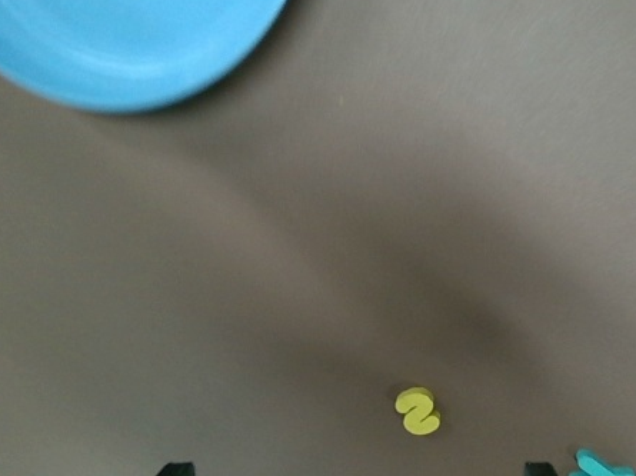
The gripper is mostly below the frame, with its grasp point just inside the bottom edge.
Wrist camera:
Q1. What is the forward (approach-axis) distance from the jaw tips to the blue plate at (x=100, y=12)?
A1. 108mm

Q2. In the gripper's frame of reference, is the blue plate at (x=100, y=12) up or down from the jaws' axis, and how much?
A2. 172mm up

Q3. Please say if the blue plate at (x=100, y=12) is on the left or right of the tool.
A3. left

